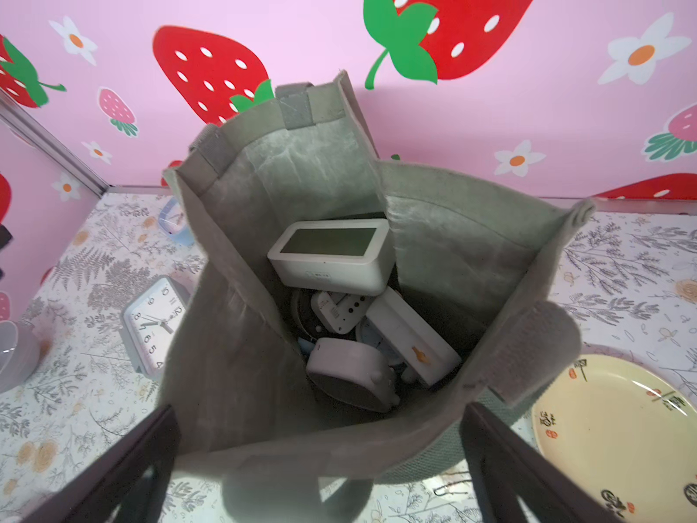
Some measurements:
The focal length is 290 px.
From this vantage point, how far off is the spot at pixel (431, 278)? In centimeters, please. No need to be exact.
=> The depth is 26 centimeters.
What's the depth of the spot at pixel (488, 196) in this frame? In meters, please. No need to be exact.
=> I'd say 0.16 meters.
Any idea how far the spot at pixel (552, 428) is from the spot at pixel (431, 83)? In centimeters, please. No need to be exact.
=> Around 40 centimeters, point to point.
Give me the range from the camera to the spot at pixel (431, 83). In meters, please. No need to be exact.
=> 0.38 meters, roughly.
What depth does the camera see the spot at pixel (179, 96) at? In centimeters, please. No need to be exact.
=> 46 centimeters or so.
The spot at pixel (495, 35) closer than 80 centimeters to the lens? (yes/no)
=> yes
